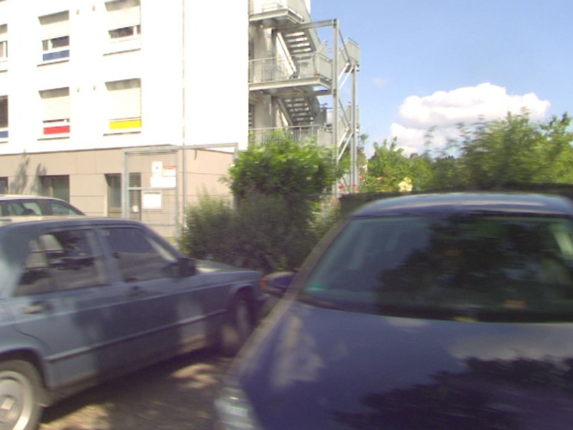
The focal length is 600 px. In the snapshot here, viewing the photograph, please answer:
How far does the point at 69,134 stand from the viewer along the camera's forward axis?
2224 centimetres

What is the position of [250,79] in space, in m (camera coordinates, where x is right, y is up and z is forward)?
(-1.59, 5.54, 25.53)

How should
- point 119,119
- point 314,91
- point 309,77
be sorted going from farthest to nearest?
1. point 314,91
2. point 309,77
3. point 119,119

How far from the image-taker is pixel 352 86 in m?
27.7

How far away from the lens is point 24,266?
11.8 feet

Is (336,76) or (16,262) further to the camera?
(336,76)

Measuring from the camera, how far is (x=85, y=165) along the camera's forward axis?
21.8 m

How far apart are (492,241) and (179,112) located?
1726 centimetres

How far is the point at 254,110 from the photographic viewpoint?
26818 mm

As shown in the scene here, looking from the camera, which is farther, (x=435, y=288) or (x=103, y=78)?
(x=103, y=78)

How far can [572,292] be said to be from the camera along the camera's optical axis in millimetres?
3656

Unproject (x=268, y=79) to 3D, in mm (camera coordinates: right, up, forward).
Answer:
(-852, 5936, 27476)

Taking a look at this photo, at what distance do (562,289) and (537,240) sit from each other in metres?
0.31

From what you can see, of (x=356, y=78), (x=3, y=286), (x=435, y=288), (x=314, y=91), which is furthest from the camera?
(x=356, y=78)

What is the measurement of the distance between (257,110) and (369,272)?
912 inches

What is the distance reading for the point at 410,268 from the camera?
4.93m

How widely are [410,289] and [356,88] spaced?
24.4m

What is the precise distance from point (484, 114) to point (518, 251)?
579 cm

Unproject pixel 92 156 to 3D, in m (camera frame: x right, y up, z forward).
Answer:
(-7.21, 2.09, 21.66)

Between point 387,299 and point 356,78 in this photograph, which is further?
point 356,78

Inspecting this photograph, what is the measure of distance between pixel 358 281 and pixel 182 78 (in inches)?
709

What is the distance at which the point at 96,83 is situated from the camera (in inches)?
848

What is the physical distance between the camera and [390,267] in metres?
4.90
